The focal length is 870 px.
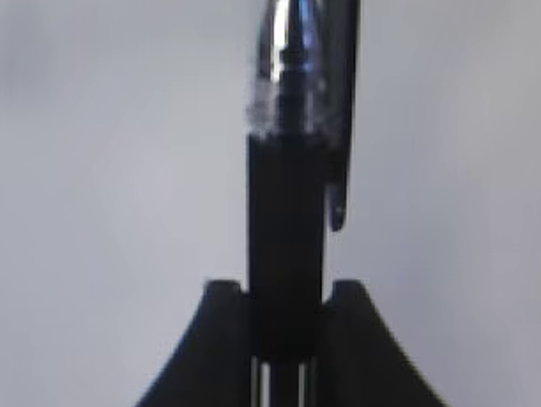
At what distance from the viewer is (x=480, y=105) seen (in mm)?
244

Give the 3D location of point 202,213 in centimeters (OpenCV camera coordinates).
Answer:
(-2.0, 0.3, 25.4)

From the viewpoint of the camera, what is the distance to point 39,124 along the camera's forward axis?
25.1 centimetres

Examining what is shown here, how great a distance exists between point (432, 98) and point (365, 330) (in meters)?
0.153

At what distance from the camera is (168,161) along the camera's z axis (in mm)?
251

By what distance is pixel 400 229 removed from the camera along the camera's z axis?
252 millimetres

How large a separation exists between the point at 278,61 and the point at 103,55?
0.153m

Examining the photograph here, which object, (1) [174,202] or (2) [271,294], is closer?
(2) [271,294]

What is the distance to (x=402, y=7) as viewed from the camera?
239 mm

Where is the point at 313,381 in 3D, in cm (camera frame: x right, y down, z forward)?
(0.5, 2.1, 10.6)

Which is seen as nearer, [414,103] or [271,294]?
[271,294]

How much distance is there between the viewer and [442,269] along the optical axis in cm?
25.4

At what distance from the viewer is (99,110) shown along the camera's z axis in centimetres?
24.9

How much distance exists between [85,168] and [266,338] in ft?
0.491

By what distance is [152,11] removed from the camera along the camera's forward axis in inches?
9.54

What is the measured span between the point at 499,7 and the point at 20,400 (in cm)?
18.2

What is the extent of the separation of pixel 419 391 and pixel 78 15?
0.603 feet

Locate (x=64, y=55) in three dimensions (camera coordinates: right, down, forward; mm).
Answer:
(-59, -42, 246)

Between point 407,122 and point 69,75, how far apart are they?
9.7 cm

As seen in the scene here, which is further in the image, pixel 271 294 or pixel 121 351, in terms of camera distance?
pixel 121 351

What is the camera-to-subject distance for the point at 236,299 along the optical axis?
4.34 inches
